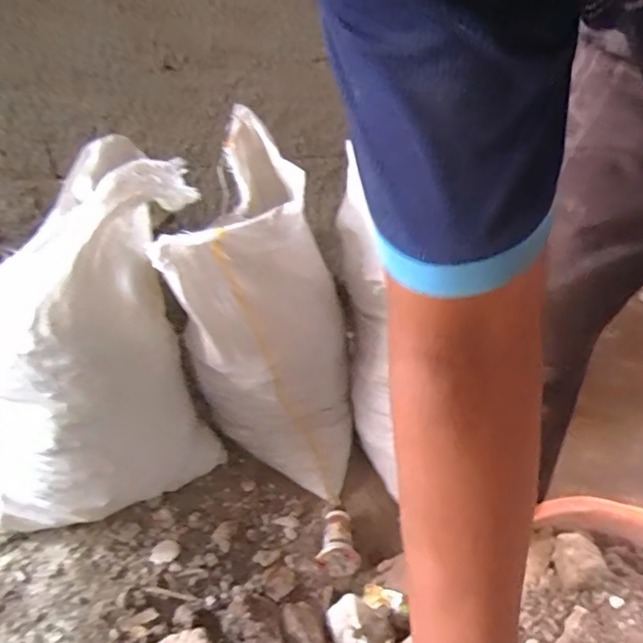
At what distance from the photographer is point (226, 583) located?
776 mm

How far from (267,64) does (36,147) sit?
501mm

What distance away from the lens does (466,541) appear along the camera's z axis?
28.2 centimetres

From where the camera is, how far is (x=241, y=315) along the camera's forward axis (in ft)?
2.289

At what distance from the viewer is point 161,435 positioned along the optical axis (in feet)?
2.612

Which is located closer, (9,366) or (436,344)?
(436,344)

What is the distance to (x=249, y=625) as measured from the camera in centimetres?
68.3

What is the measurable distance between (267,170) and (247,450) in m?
0.487

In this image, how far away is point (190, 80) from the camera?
1016mm

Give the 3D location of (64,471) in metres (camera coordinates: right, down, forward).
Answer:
(-0.345, 0.201, 0.693)

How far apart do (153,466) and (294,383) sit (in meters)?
0.250

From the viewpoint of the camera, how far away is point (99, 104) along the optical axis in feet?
3.439

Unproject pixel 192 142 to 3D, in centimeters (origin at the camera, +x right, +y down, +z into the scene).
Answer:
(-27.1, -37.4, 109.9)

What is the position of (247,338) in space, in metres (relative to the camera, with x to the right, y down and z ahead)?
(-0.102, 0.023, 0.718)

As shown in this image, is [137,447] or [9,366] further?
[137,447]

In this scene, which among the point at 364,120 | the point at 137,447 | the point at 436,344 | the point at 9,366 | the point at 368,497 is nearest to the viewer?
the point at 364,120

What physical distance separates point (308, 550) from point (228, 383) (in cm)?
31.3

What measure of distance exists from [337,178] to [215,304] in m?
0.646

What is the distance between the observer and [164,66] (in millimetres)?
975

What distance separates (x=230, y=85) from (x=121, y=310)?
57.6 centimetres

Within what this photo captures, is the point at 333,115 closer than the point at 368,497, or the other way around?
the point at 368,497

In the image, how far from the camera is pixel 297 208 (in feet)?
2.285

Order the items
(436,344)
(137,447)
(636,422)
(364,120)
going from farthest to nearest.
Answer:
(636,422)
(137,447)
(436,344)
(364,120)
